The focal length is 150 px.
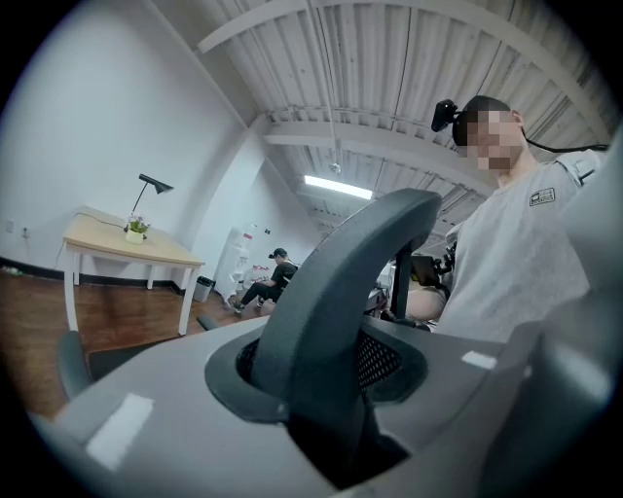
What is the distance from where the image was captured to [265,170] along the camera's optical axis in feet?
8.73

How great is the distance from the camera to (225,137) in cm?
162.0

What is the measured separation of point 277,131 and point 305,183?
1.91 m

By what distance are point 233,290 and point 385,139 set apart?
3124 millimetres

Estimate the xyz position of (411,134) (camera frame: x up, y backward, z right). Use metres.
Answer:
(1.385, -1.395, 1.247)

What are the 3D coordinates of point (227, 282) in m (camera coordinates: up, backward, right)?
(-0.641, -2.151, -1.398)

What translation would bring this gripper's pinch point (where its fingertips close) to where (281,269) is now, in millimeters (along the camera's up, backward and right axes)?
(-302, -1807, -425)

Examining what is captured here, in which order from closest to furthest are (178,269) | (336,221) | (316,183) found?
1. (178,269)
2. (316,183)
3. (336,221)

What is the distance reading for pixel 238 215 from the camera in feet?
7.99

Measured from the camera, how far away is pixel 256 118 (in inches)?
70.88

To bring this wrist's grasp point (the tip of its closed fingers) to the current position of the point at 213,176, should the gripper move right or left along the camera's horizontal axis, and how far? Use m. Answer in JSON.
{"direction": "left", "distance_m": 1.399}

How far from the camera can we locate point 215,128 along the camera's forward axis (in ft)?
4.68

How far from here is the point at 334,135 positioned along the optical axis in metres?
1.53

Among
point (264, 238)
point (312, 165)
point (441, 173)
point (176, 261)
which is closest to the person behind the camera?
point (176, 261)

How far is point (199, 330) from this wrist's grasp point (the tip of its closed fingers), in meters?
1.76

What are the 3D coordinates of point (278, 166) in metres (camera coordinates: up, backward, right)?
(1.631, -2.862, -0.723)

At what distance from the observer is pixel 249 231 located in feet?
7.75

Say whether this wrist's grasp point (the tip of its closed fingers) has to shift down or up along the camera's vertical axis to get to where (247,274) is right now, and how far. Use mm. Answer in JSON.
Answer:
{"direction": "down", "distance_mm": 635}

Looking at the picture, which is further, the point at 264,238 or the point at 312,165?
the point at 264,238

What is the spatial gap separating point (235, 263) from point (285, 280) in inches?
37.39

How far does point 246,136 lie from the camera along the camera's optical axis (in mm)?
1745

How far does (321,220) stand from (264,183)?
8.677ft

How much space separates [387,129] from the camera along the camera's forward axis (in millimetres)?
1497

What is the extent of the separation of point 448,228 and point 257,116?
15.197 feet

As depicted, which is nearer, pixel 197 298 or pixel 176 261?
pixel 176 261

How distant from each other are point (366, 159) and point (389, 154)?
74.3 cm

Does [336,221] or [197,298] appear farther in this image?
[336,221]
